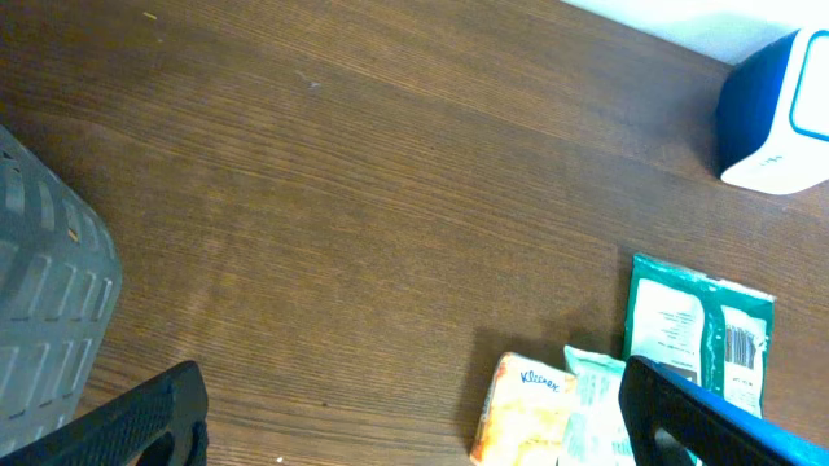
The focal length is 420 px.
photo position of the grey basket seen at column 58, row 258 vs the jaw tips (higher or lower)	Higher
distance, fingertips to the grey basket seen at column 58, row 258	0.179 m
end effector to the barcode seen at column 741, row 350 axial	0.195 m
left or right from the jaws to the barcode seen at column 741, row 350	Right
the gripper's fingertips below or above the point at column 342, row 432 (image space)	Above
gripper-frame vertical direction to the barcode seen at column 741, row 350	Down
